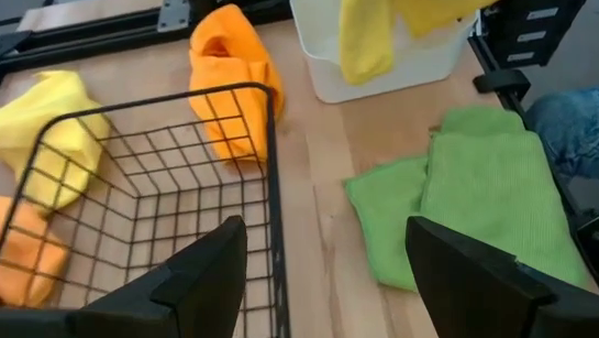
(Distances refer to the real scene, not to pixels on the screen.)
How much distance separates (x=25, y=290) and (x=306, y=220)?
0.941ft

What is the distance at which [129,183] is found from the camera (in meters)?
0.432

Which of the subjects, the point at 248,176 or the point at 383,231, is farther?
the point at 248,176

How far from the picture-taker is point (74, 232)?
401 millimetres

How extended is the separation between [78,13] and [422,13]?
0.623m

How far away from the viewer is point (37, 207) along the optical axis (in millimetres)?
404

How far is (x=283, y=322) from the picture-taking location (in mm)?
206

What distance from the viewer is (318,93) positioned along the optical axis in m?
0.451

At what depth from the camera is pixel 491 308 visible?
67mm

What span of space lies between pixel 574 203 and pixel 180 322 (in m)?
0.406

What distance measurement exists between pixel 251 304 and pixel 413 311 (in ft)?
0.488

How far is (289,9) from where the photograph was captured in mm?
553

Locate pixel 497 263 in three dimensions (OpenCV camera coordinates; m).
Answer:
(0.041, 0.019, 0.073)

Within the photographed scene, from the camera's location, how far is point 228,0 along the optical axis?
57.0 cm

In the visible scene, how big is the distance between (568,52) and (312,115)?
67.80 inches

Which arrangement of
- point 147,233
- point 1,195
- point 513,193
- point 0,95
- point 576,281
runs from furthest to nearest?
point 0,95, point 1,195, point 147,233, point 513,193, point 576,281

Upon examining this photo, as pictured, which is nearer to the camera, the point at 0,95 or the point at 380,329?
the point at 380,329

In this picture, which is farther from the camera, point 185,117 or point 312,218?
point 185,117

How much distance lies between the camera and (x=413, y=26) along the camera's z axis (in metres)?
0.398

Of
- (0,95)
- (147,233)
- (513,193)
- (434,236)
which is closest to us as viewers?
(434,236)

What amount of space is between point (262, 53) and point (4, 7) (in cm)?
318.3

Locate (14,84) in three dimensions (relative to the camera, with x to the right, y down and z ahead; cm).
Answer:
(-46.4, -13.8, 56.9)

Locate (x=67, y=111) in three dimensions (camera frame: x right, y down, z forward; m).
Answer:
(-0.289, -0.071, 0.437)
